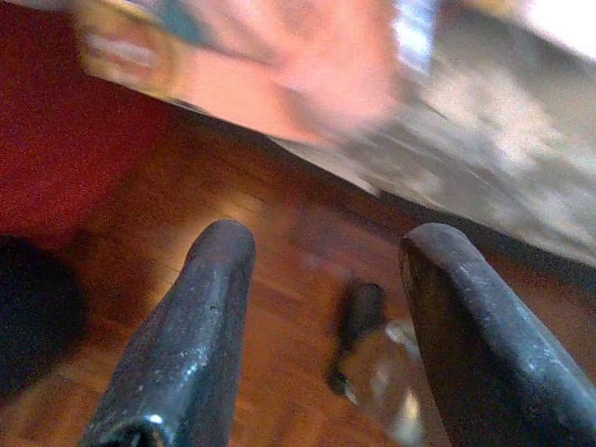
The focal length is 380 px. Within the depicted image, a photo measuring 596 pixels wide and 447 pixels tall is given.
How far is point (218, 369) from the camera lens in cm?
6.0

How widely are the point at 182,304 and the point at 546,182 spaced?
1.137 ft

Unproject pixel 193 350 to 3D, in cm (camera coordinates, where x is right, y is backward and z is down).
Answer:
(-1.6, -5.7, 2.0)

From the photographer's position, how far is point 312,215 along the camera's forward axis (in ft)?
2.218

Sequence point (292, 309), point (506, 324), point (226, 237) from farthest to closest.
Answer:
1. point (292, 309)
2. point (226, 237)
3. point (506, 324)

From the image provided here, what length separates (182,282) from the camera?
2.78 inches

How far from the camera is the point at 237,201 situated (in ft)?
2.196

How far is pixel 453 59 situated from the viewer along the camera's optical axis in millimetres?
258

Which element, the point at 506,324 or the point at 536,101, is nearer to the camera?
the point at 506,324

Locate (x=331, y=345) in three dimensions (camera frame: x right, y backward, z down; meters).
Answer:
(0.057, -0.660, 0.216)

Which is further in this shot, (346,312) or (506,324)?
(346,312)

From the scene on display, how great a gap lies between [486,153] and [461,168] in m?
0.036

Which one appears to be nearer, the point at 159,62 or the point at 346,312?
the point at 159,62

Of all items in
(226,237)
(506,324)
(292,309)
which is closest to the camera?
(506,324)

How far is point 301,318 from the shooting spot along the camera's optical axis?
0.661 m

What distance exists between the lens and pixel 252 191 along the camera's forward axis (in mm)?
671

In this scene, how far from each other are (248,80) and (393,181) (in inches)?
7.95

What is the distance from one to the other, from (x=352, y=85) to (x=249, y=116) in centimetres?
8.7

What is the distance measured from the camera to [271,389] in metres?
0.648

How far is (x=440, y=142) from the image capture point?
1.057 ft

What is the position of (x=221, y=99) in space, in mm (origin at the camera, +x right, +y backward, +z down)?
(-60, -289, -95)

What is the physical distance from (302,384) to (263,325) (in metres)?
0.123

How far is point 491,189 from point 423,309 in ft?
1.022
